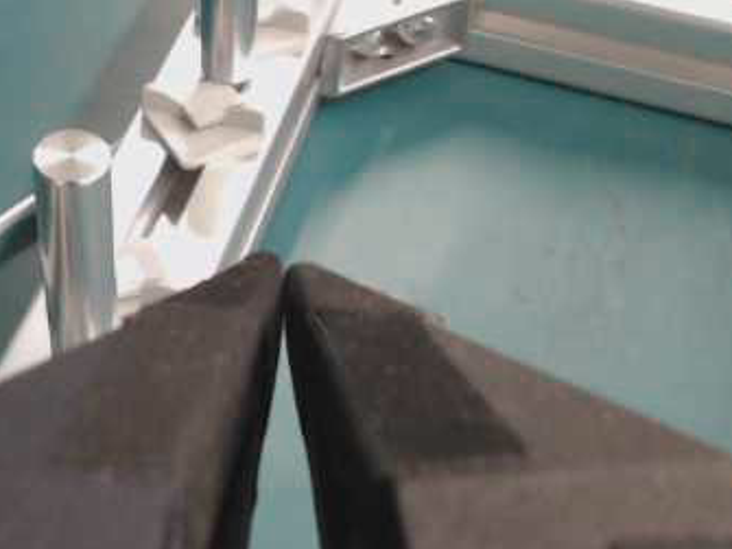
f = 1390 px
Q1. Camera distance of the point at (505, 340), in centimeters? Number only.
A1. 30.4

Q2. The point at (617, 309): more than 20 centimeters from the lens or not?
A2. no

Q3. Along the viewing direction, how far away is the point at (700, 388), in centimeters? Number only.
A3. 11.5

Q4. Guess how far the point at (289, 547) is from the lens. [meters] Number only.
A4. 0.262

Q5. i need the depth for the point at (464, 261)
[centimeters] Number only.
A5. 31.7

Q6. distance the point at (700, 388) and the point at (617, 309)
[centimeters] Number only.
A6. 2.5

